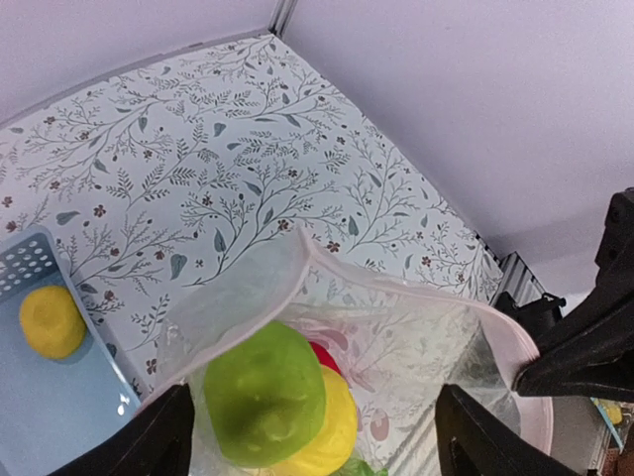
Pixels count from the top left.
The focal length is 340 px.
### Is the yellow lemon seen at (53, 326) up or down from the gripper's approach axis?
Down.

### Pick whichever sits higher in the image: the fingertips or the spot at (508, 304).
The spot at (508, 304).

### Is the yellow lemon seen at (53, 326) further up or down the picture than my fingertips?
Up.

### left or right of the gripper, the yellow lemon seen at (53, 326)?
Left.

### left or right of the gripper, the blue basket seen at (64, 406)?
Left.

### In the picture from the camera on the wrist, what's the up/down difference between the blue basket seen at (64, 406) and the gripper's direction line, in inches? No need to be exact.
7 inches down.

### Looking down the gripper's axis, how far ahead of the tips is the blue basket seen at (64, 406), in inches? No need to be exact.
About 4 inches.

